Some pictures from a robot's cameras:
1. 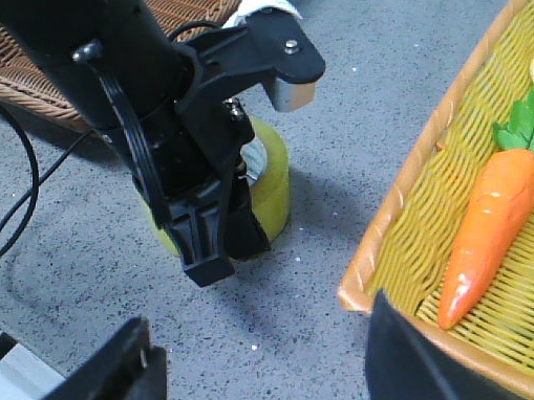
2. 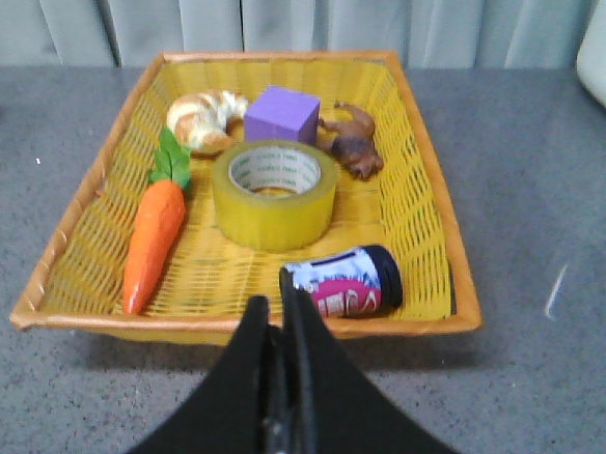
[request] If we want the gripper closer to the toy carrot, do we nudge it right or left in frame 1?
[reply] right
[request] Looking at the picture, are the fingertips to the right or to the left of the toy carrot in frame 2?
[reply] right
